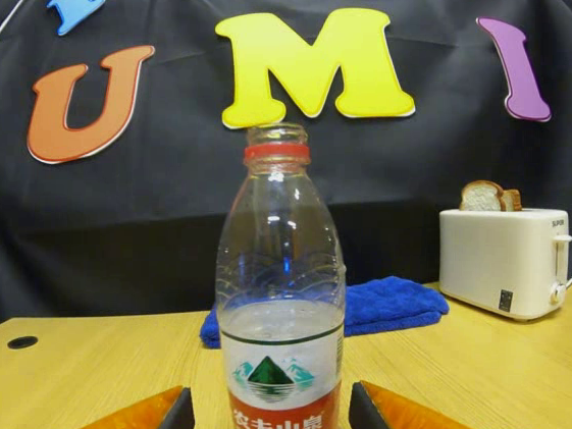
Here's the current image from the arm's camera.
farthest of the spot at pixel (87, 365) and the spot at pixel (470, 67):
the spot at pixel (470, 67)
depth to the spot at pixel (459, 291):
40.7 cm
camera range to the spot at pixel (297, 338):
11.9 cm
distance the spot at pixel (453, 260) to the spot at pixel (396, 323):
15.8 cm
the spot at pixel (453, 260) depth (from camera):
42.7 cm
direct distance the spot at pixel (95, 94)–the spot at pixel (87, 365):
56.6 cm
depth of the spot at pixel (95, 94):
54.2 cm
